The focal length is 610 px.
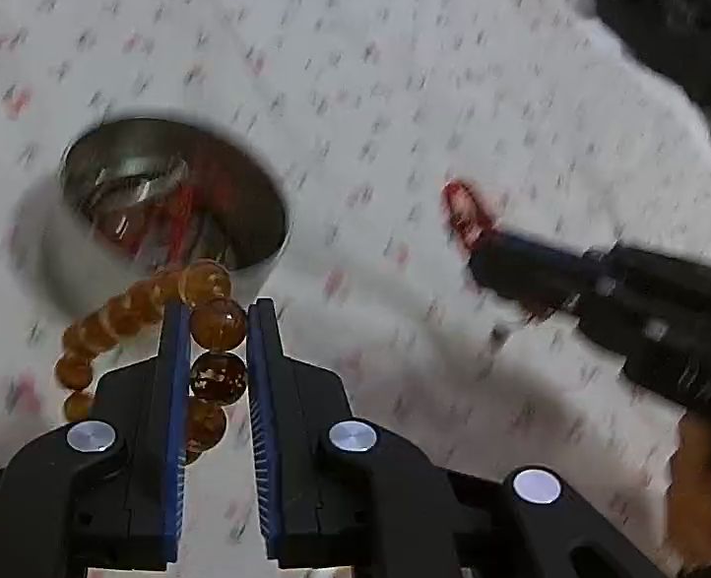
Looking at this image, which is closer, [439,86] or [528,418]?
[528,418]

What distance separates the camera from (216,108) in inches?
12.75

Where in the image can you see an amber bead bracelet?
[151, 328]

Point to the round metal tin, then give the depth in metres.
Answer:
(161,215), 0.238 metres

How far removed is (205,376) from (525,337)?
25.6 cm

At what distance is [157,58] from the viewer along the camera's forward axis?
0.32 m

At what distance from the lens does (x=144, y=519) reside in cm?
6.8

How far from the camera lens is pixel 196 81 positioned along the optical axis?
0.33 metres

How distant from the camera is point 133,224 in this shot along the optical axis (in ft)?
0.74

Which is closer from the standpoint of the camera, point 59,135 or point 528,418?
point 59,135

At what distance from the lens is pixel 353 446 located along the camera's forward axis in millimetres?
82

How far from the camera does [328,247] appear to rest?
1.009 ft

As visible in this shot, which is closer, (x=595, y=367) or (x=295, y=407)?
(x=295, y=407)

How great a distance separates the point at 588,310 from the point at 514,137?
302mm

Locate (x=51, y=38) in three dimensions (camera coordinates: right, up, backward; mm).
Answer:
(-165, 136, -284)

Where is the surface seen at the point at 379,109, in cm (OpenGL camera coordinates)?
(1.8, 11.8, -39.5)

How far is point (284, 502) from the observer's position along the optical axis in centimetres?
7.5

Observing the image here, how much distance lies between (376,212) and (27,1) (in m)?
0.24

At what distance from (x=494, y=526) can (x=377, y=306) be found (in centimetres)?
22.6
